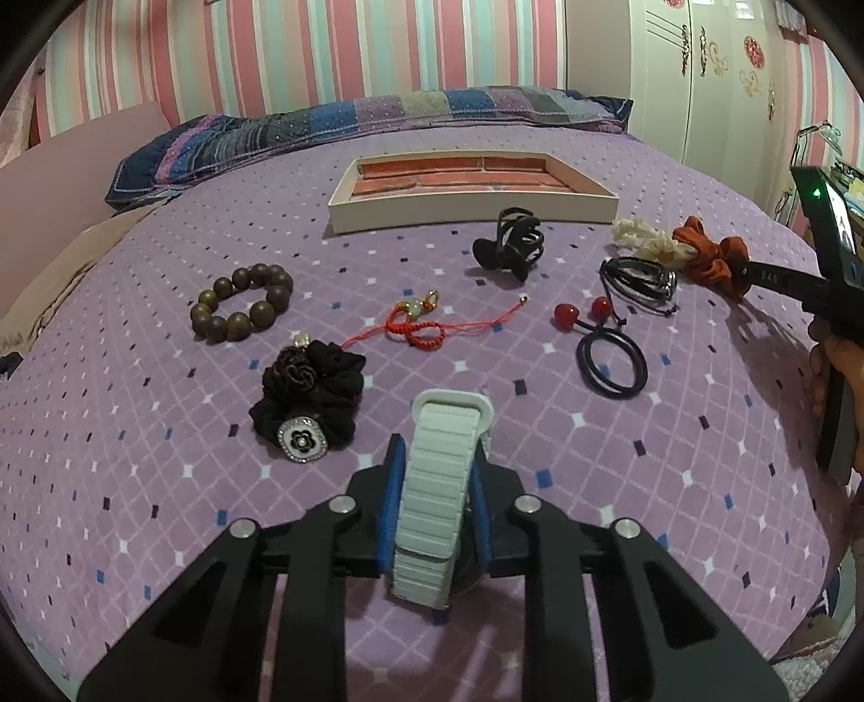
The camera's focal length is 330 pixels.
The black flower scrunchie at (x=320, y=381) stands 0.03 metres high.
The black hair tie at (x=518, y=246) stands 0.04 metres high.
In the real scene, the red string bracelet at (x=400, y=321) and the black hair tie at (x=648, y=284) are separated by 0.19 metres, point to point.
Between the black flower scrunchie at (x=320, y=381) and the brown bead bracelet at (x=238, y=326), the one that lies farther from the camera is the brown bead bracelet.
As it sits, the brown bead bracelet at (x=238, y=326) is 0.02 metres tall.
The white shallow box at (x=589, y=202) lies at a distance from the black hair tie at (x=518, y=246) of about 0.17 metres.
